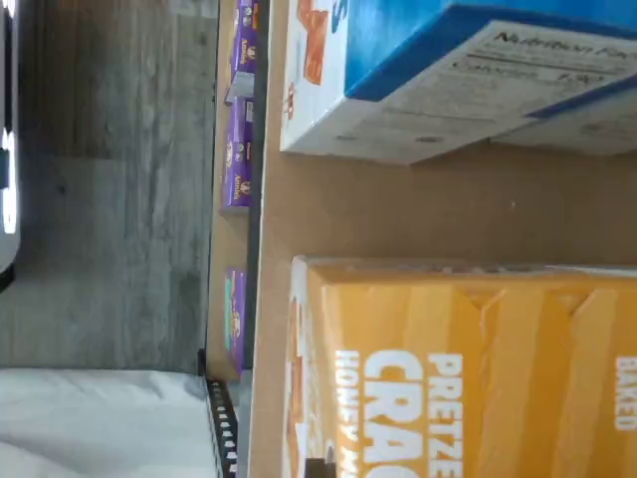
> Does the surface at x=255, y=457 sit beyond the 20cm mark from the camera?
(1) No
(2) Yes
2
> How far off is the surface at x=556, y=84 from whoever took this picture?
(1) 16cm
(2) 7cm
1
> Find the depth of the surface at x=518, y=253.
(1) 51cm
(2) 24cm
(3) 35cm
3
> Depth estimate for the surface at x=195, y=73, please.
(1) 182cm
(2) 102cm
(3) 324cm
(4) 577cm
2
> Please give distance of the surface at x=195, y=73 from the surface at x=238, y=301.
(1) 89cm
(2) 44cm
(3) 63cm
(4) 126cm
2
> From the camera's point of view, is the surface at x=276, y=47 more than 50cm away?
(1) No
(2) Yes
1
> Is the surface at x=253, y=289 nearer to the camera than the surface at x=238, y=301, or the other way round?
(1) the surface at x=238, y=301
(2) the surface at x=253, y=289
2
> Please estimate how far the surface at x=556, y=84 lies from the surface at x=255, y=457.
(1) 17cm
(2) 24cm
2
